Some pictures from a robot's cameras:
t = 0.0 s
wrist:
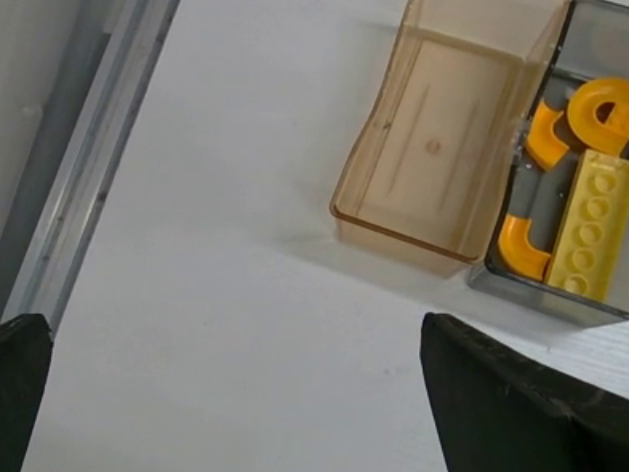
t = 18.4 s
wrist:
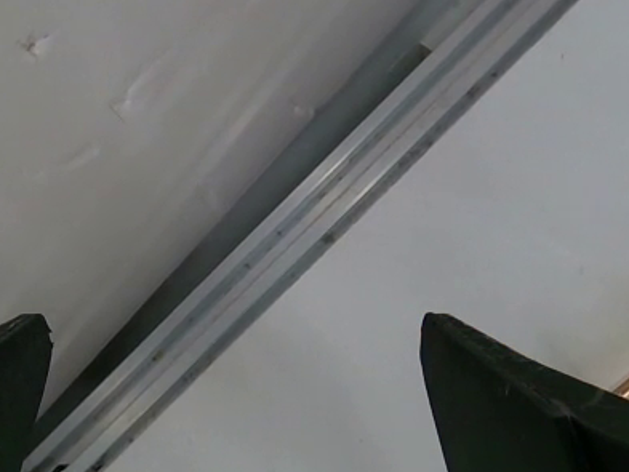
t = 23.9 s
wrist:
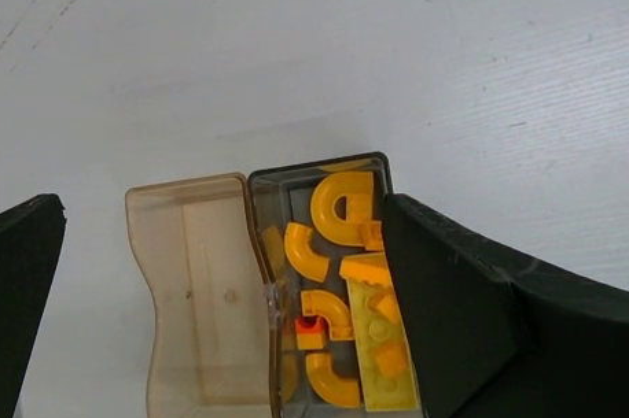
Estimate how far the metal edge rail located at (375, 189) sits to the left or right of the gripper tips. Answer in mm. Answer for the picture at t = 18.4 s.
76 mm to the right

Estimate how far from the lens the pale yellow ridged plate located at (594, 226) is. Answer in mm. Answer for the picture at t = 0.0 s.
351 mm

